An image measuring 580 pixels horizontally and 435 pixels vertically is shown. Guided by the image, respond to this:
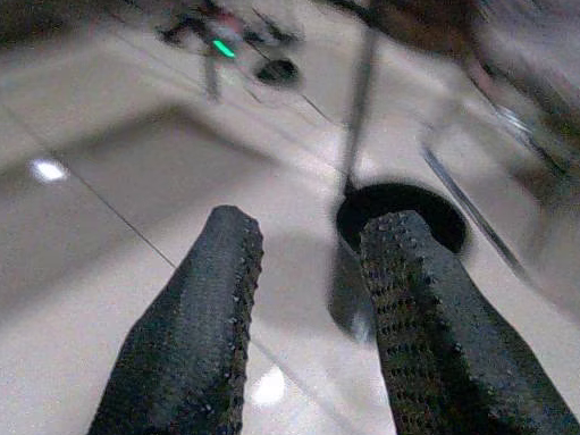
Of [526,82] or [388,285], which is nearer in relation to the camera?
[388,285]

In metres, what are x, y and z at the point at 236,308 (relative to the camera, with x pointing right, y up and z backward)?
(-0.008, -0.013, -0.069)

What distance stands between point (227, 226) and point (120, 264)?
1.009 metres

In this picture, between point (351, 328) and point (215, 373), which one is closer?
point (215, 373)

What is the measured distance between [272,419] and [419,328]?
0.826 metres

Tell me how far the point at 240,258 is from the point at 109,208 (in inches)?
45.40

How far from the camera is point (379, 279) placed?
0.097 m

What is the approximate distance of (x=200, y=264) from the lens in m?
0.075

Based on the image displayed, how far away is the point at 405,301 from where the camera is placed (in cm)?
8.0

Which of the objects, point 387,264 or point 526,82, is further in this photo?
point 526,82

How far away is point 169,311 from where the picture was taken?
6.6 centimetres

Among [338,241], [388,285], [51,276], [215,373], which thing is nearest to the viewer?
[215,373]

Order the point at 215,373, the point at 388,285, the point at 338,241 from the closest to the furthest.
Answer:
the point at 215,373 < the point at 388,285 < the point at 338,241

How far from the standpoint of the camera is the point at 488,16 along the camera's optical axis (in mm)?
1007

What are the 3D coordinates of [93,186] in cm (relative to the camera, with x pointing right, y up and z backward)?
(-51.8, 8.2, -119.6)

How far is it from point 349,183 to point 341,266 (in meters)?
0.432

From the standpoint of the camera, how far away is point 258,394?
85.3 centimetres

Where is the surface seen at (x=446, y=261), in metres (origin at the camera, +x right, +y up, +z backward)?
(0.027, -0.007, -0.080)

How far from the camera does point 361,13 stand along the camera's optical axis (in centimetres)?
89.0

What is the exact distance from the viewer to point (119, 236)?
107.7 centimetres

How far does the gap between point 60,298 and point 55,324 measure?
0.060m

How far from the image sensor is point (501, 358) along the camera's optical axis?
0.209ft

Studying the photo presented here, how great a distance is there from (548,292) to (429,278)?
1.101m
